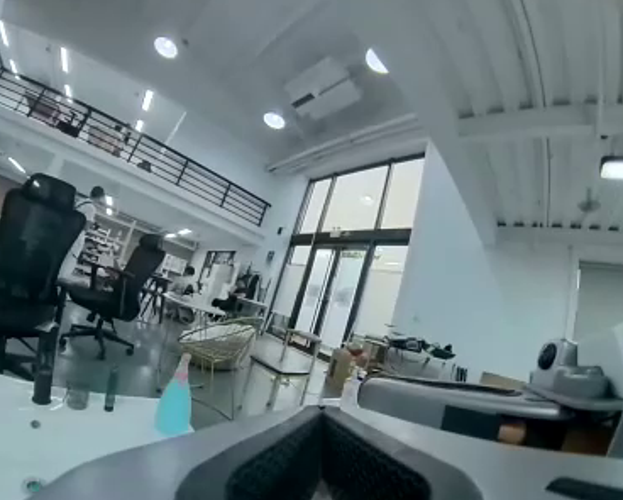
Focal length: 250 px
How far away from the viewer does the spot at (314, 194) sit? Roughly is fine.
approximately 623 centimetres
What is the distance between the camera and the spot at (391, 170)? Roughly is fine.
approximately 484 centimetres
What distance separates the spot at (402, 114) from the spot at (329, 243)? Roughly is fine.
approximately 288 centimetres
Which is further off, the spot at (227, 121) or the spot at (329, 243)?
the spot at (227, 121)
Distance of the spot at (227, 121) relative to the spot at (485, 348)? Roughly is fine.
approximately 698 centimetres
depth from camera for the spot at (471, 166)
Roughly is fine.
approximately 189 centimetres
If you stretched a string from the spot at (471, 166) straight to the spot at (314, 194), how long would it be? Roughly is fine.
approximately 457 centimetres
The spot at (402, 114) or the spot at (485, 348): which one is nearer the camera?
the spot at (485, 348)
